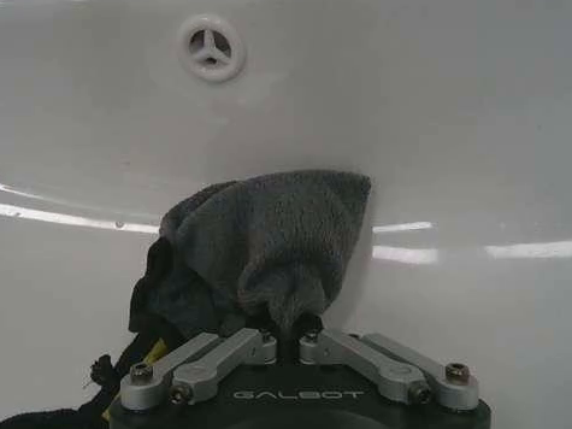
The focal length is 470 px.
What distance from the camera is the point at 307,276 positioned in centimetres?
17.6

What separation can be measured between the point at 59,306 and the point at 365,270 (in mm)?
154

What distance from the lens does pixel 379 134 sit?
0.195m

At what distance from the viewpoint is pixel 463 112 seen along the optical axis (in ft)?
0.610

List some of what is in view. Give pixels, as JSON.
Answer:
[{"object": "towel", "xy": [264, 246]}]

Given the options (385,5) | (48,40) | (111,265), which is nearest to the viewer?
(385,5)

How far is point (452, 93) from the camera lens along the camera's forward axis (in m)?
0.180

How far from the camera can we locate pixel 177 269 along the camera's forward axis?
0.190 metres

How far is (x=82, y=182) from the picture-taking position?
0.236 metres

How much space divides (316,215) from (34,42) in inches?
5.60

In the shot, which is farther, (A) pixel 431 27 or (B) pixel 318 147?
(B) pixel 318 147

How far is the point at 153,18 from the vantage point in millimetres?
182

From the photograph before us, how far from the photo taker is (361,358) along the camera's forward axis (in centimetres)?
13.5

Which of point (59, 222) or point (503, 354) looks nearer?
point (503, 354)

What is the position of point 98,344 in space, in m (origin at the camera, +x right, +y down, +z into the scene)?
(-0.092, 0.063, 0.222)

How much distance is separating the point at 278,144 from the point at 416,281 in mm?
89

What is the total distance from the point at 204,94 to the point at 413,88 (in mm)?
85

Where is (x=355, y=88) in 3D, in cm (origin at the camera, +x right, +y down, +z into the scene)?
(2.7, -4.9, 18.3)
